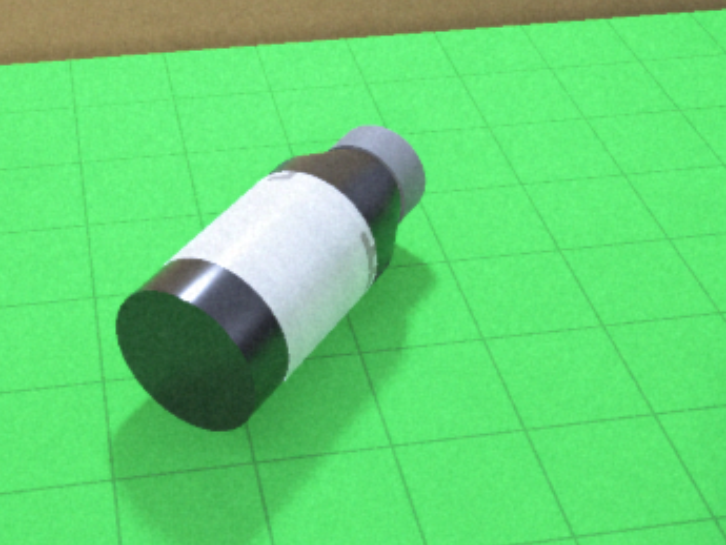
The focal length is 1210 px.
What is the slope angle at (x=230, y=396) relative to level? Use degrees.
Approximately 90°.

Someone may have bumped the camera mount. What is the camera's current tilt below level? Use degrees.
Approximately 39°.

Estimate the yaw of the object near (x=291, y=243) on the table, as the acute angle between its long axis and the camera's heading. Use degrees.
Approximately 26°.

